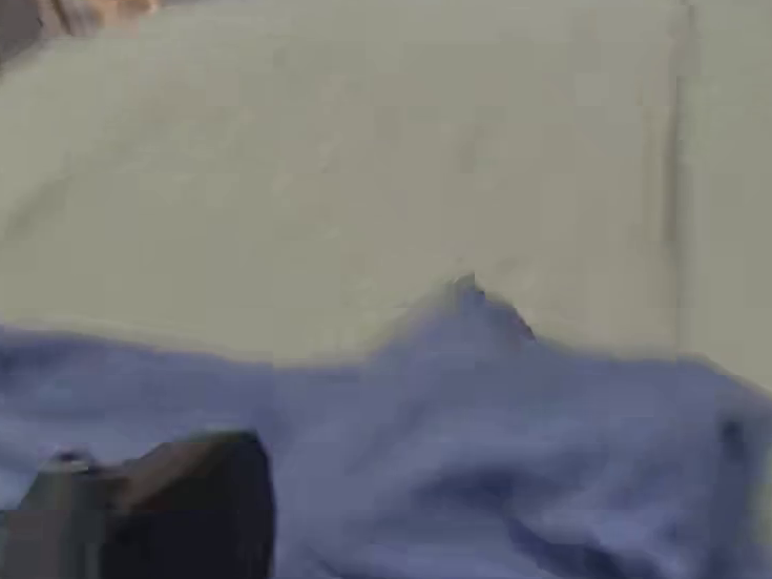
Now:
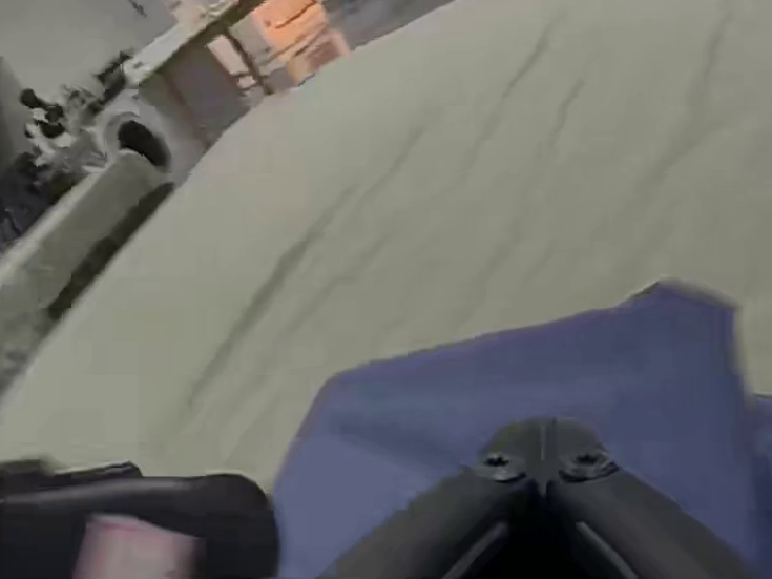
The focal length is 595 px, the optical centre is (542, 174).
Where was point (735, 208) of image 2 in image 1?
[367, 225]
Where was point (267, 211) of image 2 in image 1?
[32, 153]
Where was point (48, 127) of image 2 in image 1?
out of view
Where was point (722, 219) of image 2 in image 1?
[354, 231]
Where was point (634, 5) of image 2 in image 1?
[380, 38]
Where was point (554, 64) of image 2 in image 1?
[296, 75]
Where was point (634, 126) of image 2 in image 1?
[328, 145]
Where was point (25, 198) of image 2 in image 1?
out of view
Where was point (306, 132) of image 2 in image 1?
[83, 84]
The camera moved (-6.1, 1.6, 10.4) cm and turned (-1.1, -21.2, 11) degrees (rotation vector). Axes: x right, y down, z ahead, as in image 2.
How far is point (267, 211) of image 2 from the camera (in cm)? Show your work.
Same point in image 1: (32, 153)
Lens distortion: too large to triangulate
Depth by eye ≈ 66.9 cm
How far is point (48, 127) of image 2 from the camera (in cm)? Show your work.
Same point in image 1: out of view, so can't triangulate
Depth by eye ≈ 460.4 cm
